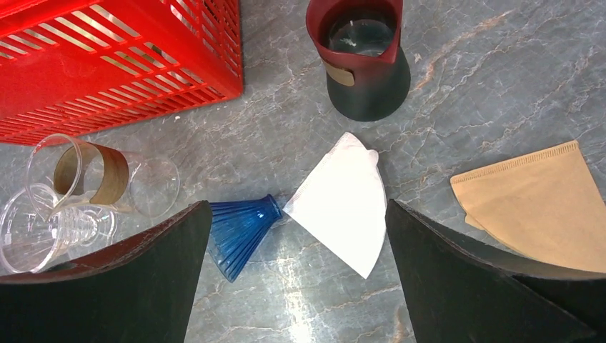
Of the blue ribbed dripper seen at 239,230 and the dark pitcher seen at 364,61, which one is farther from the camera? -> The blue ribbed dripper lies farther out.
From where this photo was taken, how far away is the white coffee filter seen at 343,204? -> About 331 mm.
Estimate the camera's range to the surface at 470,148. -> That's 309 mm.
